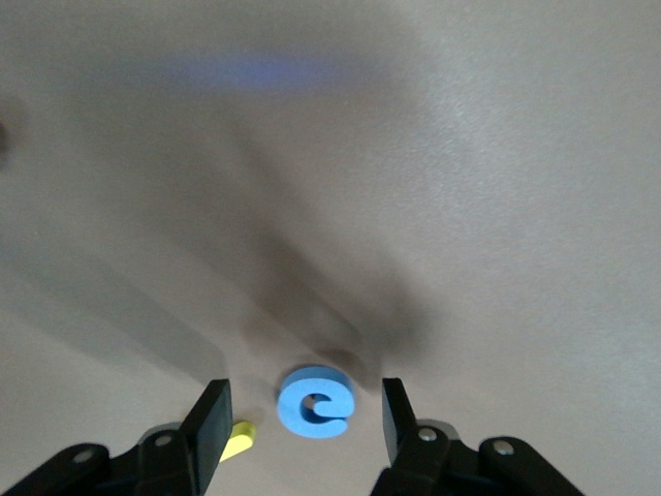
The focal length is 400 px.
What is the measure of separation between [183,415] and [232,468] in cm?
3.5

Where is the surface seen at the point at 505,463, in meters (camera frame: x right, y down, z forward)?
(0.043, 0.053, 0.098)

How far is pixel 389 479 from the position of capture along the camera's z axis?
3.45 inches

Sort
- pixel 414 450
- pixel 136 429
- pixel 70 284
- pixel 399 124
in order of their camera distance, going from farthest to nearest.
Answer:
1. pixel 136 429
2. pixel 70 284
3. pixel 399 124
4. pixel 414 450

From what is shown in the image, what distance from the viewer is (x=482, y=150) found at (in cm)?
12.9

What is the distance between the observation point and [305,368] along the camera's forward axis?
0.16m

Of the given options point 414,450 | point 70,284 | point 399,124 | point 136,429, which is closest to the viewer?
point 414,450

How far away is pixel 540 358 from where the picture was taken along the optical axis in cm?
15.7

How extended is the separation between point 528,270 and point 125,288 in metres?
0.15

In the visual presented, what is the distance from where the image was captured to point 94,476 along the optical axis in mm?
100

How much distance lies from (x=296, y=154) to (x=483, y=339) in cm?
9.9

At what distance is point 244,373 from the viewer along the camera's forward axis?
16.1 centimetres

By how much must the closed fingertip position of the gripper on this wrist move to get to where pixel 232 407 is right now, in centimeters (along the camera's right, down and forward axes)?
(-3.1, 0.7, 0.3)

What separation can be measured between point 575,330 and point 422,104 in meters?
0.10

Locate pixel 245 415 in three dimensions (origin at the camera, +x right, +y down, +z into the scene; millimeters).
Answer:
(-37, 70, 169)

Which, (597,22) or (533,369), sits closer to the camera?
(597,22)

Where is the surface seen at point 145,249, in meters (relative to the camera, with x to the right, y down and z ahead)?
(-0.067, 0.000, 0.142)

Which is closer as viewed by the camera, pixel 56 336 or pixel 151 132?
pixel 151 132

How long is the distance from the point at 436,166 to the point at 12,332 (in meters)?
0.17

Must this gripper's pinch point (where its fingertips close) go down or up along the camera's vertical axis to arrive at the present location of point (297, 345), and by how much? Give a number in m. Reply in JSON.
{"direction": "up", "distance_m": 0.022}

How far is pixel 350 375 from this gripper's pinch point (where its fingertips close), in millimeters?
20

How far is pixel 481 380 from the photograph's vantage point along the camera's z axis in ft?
0.53

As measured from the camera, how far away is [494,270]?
5.68 inches

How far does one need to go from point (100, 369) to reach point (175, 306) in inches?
1.77

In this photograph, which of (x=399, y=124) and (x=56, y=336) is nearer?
(x=399, y=124)

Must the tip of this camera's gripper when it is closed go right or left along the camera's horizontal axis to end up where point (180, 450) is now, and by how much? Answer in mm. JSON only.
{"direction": "left", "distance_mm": 31}

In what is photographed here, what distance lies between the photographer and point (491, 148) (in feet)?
0.42
